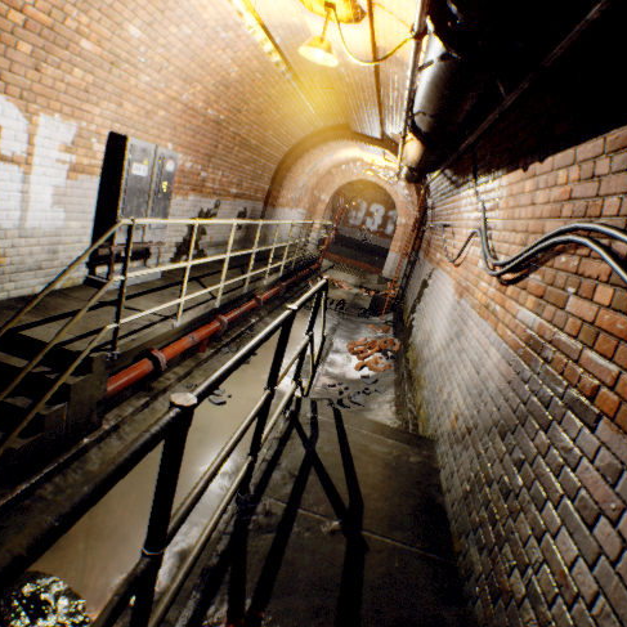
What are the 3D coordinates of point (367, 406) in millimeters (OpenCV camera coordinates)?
(793, 1351, 5874)

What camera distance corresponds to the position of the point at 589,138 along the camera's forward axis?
6.61 ft

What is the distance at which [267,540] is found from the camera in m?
2.28

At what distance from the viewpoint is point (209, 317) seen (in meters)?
6.91

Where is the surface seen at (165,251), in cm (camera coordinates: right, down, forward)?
(-255, -105, 733)

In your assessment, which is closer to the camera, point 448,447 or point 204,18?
point 448,447

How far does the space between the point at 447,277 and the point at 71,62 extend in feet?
16.0

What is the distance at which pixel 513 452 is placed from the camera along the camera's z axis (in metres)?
2.16

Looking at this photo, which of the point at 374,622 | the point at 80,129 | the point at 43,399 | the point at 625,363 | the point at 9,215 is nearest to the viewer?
the point at 625,363

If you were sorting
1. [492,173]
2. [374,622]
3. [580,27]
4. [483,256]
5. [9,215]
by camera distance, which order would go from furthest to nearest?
[9,215], [492,173], [483,256], [374,622], [580,27]

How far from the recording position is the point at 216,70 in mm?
6001

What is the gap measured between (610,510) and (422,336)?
5.11 meters

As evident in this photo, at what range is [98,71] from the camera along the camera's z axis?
178 inches

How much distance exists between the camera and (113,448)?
4.15m

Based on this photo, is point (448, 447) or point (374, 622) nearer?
point (374, 622)

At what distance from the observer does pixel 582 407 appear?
1.65 meters

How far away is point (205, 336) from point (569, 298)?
5.27 meters

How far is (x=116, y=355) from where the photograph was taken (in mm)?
4034

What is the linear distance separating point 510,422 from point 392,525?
1.04 m

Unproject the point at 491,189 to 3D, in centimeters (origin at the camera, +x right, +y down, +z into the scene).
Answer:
(175, -121, 401)

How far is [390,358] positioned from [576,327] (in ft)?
19.1

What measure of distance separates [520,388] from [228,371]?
1763 millimetres

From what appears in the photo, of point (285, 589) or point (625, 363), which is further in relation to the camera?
point (285, 589)
